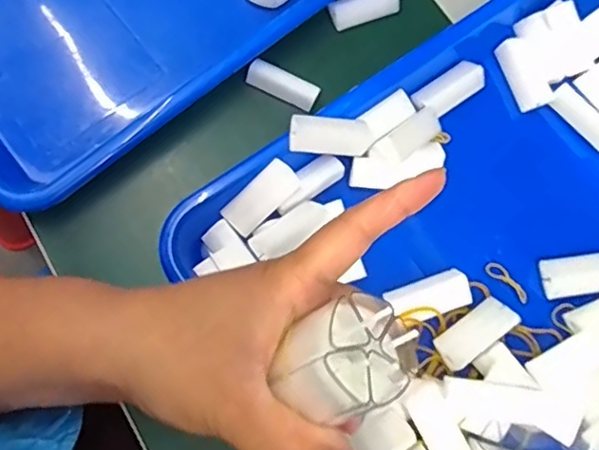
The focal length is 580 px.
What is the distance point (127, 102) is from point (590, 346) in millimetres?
296

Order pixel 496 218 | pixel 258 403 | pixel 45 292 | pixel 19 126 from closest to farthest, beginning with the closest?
pixel 258 403
pixel 45 292
pixel 19 126
pixel 496 218

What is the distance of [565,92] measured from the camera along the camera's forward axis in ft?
1.209

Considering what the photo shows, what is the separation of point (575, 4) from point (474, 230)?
0.525 ft

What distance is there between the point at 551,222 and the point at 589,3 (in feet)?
0.468

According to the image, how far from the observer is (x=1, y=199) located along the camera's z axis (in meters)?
0.304

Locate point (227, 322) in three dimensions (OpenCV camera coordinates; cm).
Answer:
(-2.8, 3.5, 22.7)

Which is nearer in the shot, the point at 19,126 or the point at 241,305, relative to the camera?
the point at 241,305

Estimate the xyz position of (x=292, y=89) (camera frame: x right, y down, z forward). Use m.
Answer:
(-0.004, -0.086, 0.361)

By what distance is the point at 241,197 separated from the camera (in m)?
0.330

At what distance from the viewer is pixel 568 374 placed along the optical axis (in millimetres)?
335

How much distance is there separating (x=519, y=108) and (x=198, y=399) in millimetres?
274

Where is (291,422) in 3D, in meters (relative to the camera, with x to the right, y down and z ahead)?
(-0.003, 0.067, 0.219)

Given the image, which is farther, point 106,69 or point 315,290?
point 106,69

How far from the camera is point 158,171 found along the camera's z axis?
37.3cm

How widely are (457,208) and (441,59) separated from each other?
0.093 meters

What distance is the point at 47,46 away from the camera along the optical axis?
0.347 m

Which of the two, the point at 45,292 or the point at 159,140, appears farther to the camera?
the point at 159,140

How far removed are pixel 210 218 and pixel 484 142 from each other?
0.181 meters

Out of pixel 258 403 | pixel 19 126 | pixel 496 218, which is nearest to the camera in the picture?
pixel 258 403

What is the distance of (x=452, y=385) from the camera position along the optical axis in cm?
32.2

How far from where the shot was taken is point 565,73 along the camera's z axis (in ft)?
1.220

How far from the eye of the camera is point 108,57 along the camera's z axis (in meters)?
0.351
